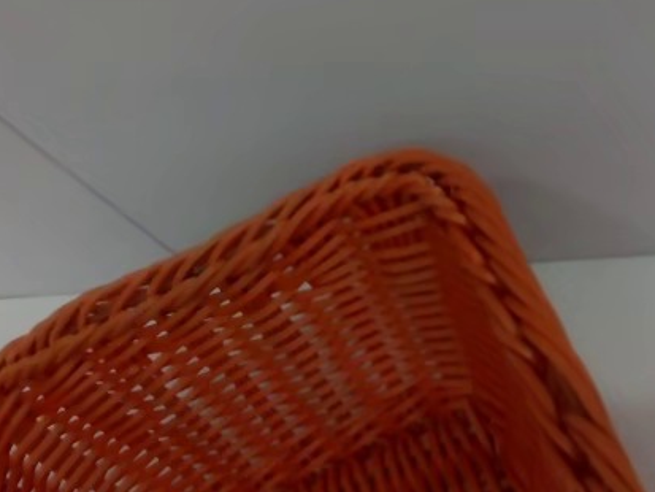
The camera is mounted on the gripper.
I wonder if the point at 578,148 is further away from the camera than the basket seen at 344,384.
nope

